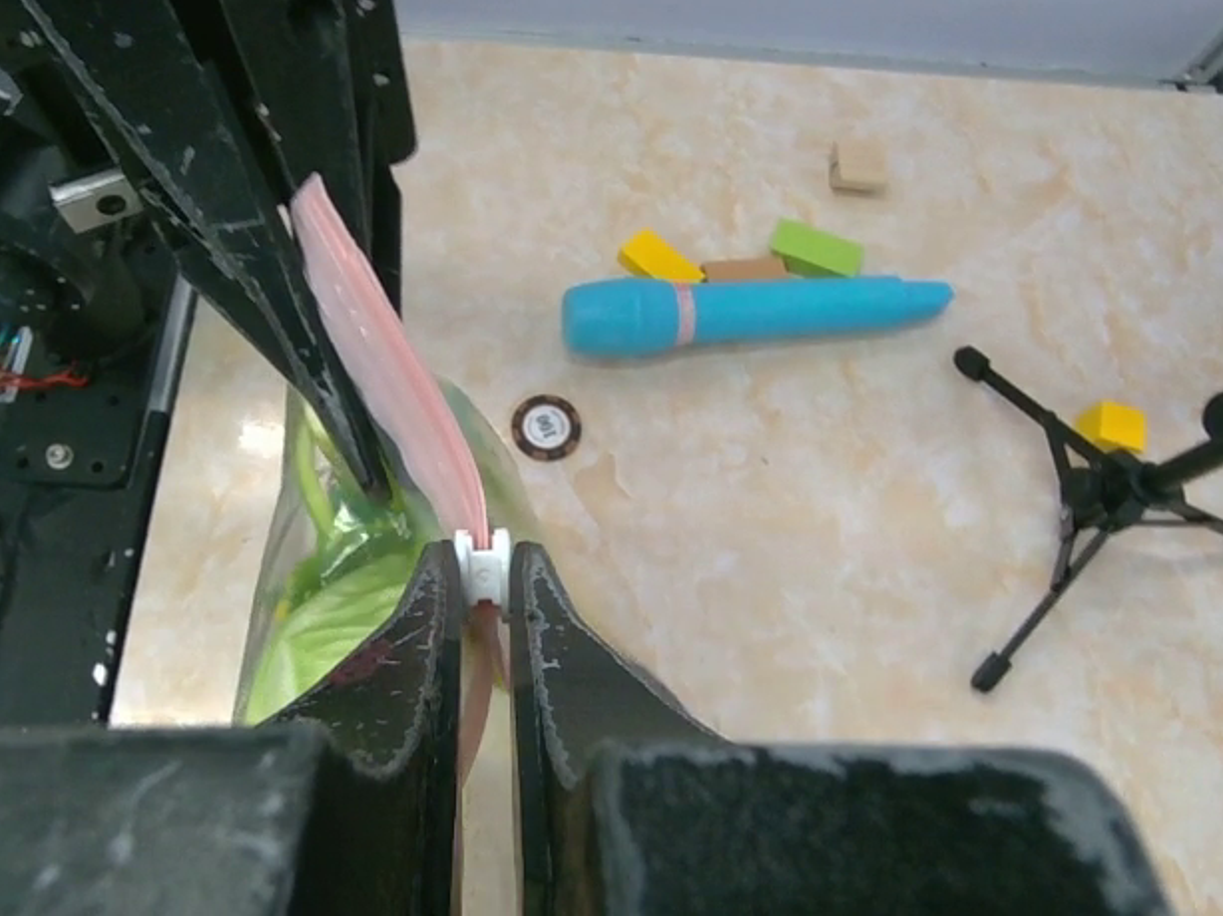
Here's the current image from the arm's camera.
When the pale pink zipper strip at (x=361, y=297) is dragged toward the photo's centre, which side of it leads, right or left?

Right

Would the claim 'the pale pink zipper strip at (x=361, y=297) sits to the left of the blue cylinder at (x=747, y=311) from the camera's view' be accurate?

Yes

If you stood facing the lens, would the blue cylinder at (x=747, y=311) be on your right compared to the small round disc at (x=544, y=427)?

No

